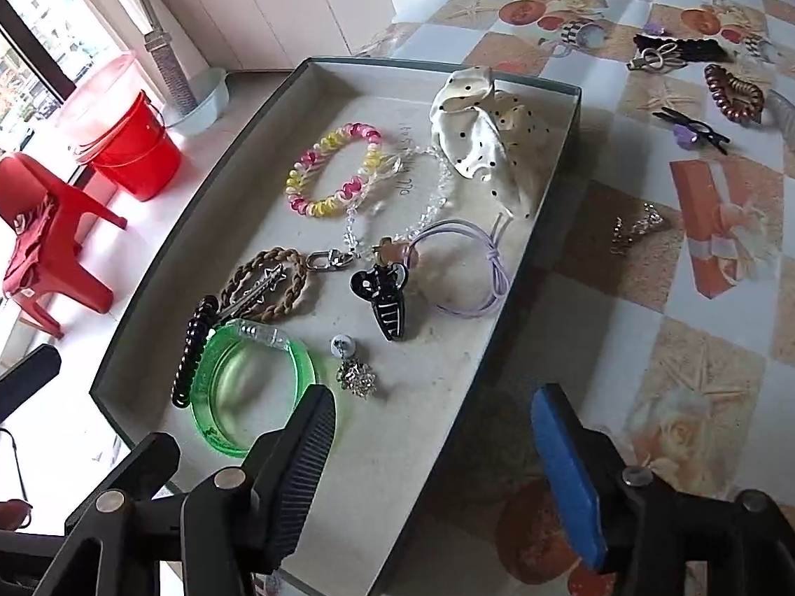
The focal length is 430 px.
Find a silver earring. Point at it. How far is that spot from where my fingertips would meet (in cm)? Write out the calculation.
Where the fingertips would meet: at (435, 405), depth ≈ 12.9 cm
Silver earring: at (355, 375), depth ≈ 20.4 cm
Ahead = object depth − fingertip depth = 20.4 − 12.9 = 7.5 cm
Right of the fingertips ≈ -3.8 cm
Down from the fingertips ≈ 0.7 cm
Total distance = √(ahead² + right² + down²) = √(7.5² + (-3.8)² + 0.7²) = 8.4 cm
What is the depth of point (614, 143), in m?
0.243
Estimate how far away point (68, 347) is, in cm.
107.6
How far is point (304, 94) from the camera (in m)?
0.298
